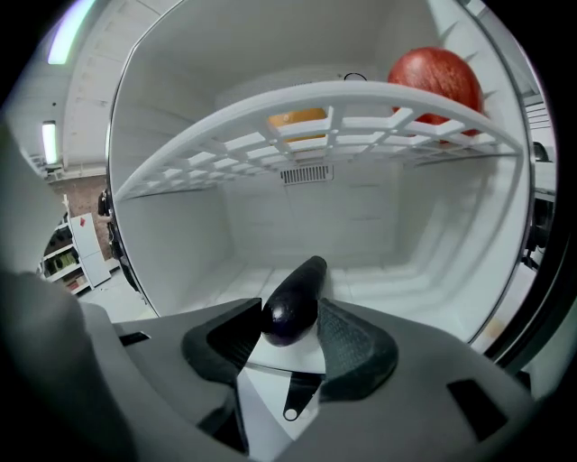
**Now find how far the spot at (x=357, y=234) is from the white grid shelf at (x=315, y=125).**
Approx. 212 mm

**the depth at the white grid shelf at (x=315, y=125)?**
Approx. 64 mm

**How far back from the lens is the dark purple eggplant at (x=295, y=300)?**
Approx. 107 mm

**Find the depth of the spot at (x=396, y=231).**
Approx. 217 mm

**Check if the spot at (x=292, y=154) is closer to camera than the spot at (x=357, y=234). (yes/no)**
Yes

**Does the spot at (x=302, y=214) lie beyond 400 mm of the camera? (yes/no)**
No

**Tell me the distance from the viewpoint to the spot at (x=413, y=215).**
Approx. 172 mm

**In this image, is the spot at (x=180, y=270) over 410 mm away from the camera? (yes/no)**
No

